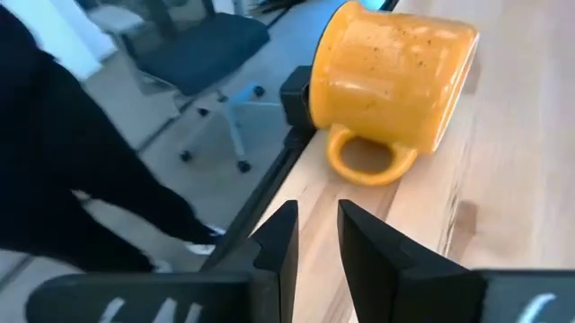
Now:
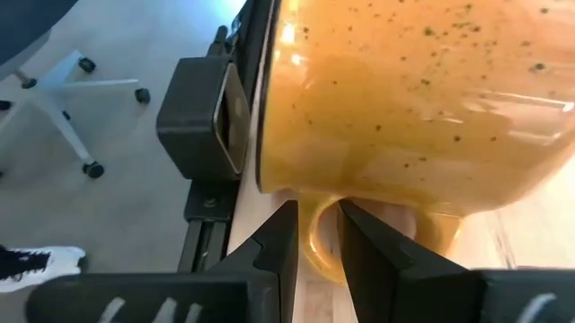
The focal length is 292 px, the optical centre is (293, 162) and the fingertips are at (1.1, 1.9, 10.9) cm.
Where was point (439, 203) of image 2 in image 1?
[398, 140]
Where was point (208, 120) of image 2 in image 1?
[300, 89]
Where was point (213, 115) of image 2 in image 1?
[303, 88]
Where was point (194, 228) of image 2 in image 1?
[283, 151]
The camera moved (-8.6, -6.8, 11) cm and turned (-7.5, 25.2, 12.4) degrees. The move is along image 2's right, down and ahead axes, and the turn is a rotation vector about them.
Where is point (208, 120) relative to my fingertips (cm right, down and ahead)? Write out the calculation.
In image 1: (300, 89)
Lens distortion: small
With the camera's turn undone = (300, 89) rotated by (7.5, -25.2, -12.4) degrees = (138, 52)
Disparity in x = 138 - 208 = -70 px
Pixels from centre = 138 - 293 = -155 px
Depth = (focal length · move right - pixels from centre · move ahead) / disparity = (292 · (-8.6) - (-155) · 11) / (-70) = (-2511.2 - (-1705)) / (-70) = -806.2 / (-70) = 11.5 cm
Right of the camera = (x - centre x) · depth / focal length = (208 - 293) · 11.5 / 292 = -3.3 cm
Down from the camera = (y - centre y) · depth / focal length = (120 - 162) · 11.5 / 292 = -1.7 cm
From the fingertips = (right, down, depth) - fingertips = (-3.3, -1.7, 11.5) - (1.1, 1.9, 10.9) = (-4.4, -3.6, 0.6) cm
Between the fingers? no
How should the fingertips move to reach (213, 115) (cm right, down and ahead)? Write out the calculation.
In image 1: (303, 88)
Lens distortion: small
With the camera's turn undone = (303, 88) rotated by (7.5, -25.2, -12.4) degrees = (141, 50)
Disparity in x = 141 - 213 = -72 px
Pixels from centre = 141 - 293 = -152 px
Depth = (focal length · move right - pixels from centre · move ahead) / disparity = (292 · (-8.6) - (-152) · 11) / (-72) = (-2511.2 - (-1672)) / (-72) = -839.2 / (-72) = 11.7 cm
Right of the camera = (x - centre x) · depth / focal length = (213 - 293) · 11.7 / 292 = -3.2 cm
Down from the camera = (y - centre y) · depth / focal length = (115 - 162) · 11.7 / 292 = -1.9 cm
From the fingertips = (right, down, depth) - fingertips = (-3.2, -1.9, 11.7) - (1.1, 1.9, 10.9) = (-4.3, -3.8, 0.8) cm
Between the fingers? no
